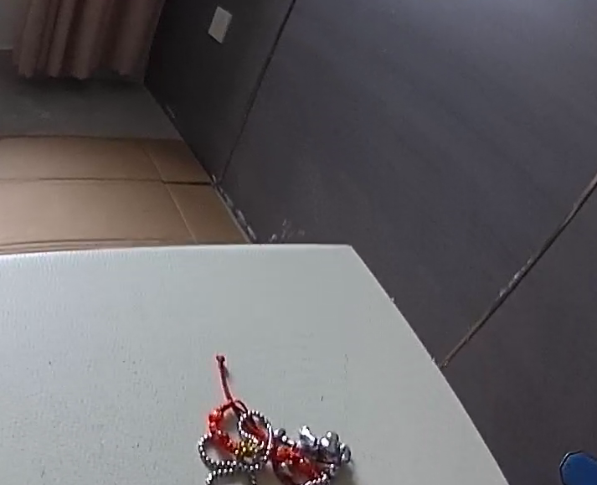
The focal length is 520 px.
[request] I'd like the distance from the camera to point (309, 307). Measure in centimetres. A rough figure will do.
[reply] 33 centimetres.
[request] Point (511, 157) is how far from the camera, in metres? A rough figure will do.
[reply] 0.67 metres.
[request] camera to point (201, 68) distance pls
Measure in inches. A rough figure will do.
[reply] 54 inches.
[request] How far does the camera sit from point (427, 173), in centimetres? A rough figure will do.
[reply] 78 centimetres.
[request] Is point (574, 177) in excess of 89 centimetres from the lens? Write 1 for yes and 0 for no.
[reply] 0
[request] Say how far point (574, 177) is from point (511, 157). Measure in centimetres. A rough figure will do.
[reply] 10 centimetres.
